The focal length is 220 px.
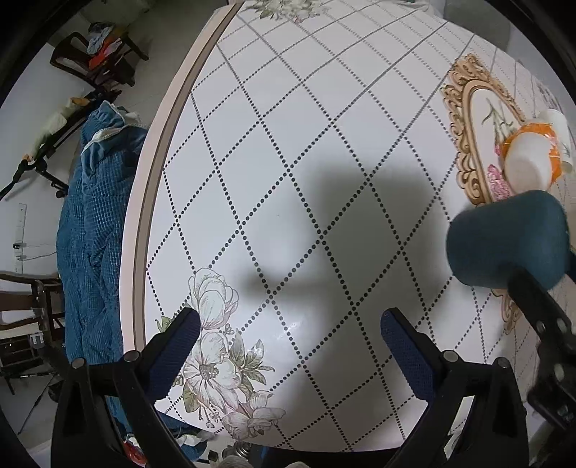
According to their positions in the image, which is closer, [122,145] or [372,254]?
[372,254]

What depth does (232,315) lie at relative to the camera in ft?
0.58

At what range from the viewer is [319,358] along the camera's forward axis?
0.545 feet

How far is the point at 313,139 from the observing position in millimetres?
177

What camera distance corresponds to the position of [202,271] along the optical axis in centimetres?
18.3

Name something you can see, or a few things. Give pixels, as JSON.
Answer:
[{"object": "blue blanket", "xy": [93, 230]}]

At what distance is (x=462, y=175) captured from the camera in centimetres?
15.7

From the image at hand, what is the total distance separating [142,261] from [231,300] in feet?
0.36

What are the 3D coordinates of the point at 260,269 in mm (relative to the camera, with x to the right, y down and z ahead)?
(-24, 20, 177)

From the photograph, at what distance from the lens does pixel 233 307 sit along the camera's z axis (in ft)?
0.58

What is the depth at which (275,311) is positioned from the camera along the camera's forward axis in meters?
0.17

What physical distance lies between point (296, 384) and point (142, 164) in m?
0.28

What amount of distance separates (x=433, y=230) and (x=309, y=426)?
0.713 ft

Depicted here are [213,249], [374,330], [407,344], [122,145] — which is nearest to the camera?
[407,344]

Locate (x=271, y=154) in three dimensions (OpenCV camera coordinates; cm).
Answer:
(-1.6, -7.8, 18.1)

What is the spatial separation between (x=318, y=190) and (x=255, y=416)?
0.22 m

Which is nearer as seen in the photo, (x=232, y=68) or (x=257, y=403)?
(x=257, y=403)

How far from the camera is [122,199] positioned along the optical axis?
500 millimetres
